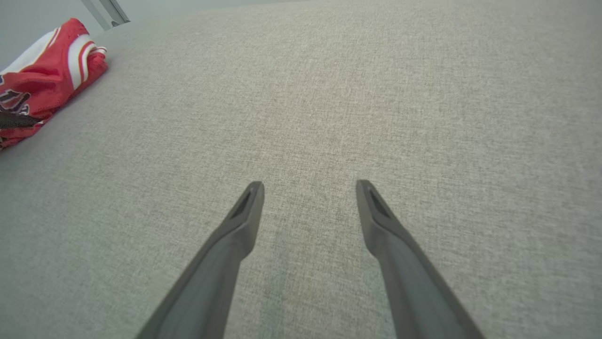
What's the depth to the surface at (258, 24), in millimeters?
293 mm
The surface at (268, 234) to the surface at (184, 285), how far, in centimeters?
7.8 cm
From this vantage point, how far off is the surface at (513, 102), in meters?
0.153 m
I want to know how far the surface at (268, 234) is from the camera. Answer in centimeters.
13.7 cm
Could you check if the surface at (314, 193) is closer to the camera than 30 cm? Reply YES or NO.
YES
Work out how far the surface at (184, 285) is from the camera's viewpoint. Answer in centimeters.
6.0 cm
